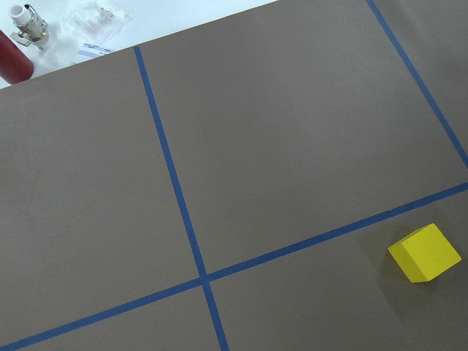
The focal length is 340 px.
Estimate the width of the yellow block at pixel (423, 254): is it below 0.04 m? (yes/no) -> no
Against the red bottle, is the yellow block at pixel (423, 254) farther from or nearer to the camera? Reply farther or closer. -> closer
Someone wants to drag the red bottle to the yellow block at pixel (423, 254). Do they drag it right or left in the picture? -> right
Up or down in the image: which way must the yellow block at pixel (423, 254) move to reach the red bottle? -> up
